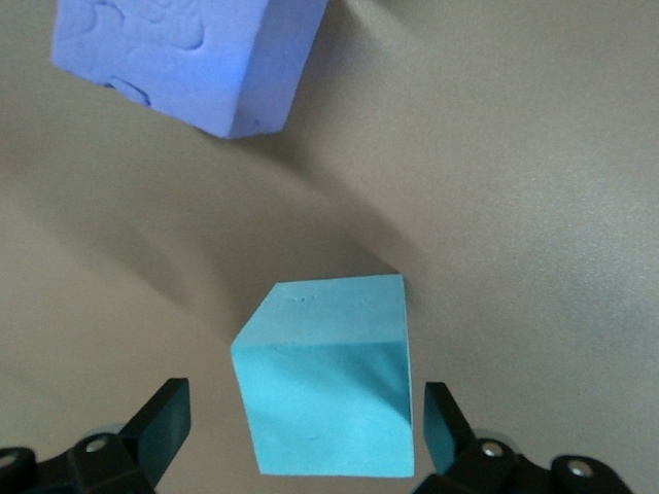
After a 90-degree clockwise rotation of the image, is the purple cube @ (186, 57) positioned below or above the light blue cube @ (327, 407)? above
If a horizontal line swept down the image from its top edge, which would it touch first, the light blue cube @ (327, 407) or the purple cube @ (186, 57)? the purple cube
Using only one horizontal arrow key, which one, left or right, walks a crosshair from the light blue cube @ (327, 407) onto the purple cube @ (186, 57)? left
